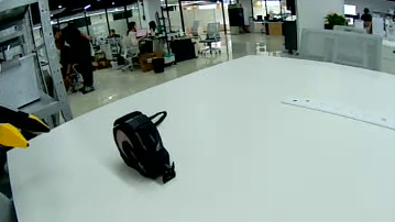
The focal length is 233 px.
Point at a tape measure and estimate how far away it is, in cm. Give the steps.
Position in the image: (142, 143)
Opposite edges: (137, 111), (147, 177)
Size in pixels = √((147 − 137)² + (177 − 111)²) = 67 px
Physical size ≈ 9.4 cm
Distance from the camera = focal length × physical size ÷ size in pixels = 233 × 9.4 ÷ 67 = 32.7 cm
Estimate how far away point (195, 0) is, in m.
5.212
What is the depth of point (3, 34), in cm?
149.9
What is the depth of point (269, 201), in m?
0.255
